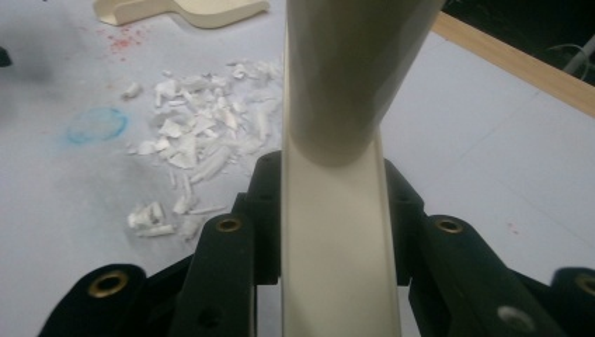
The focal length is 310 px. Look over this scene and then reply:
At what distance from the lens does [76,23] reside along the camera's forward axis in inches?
14.24

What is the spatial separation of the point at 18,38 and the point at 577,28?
177.7 centimetres

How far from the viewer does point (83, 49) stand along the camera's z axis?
0.332 meters

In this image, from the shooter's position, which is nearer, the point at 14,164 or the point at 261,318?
the point at 261,318

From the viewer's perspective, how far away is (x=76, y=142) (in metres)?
0.255

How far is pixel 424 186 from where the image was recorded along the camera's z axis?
0.246 m

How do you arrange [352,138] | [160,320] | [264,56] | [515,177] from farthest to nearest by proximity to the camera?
[264,56]
[515,177]
[352,138]
[160,320]

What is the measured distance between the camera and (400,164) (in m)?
0.257

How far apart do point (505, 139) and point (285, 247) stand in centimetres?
28.9

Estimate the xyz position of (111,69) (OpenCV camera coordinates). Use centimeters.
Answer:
(-19.2, -10.2, 31.4)

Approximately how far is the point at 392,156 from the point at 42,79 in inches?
13.56

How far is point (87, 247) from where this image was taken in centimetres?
20.1

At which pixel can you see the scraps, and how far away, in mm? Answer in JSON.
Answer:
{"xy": [204, 132], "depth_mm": 263}

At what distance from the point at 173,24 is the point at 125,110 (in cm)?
15.3

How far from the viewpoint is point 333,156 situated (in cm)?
8.7

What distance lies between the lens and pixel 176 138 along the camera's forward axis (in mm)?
257

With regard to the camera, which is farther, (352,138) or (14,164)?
(14,164)

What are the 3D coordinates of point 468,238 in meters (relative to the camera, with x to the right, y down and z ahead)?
(0.038, 0.015, 0.067)
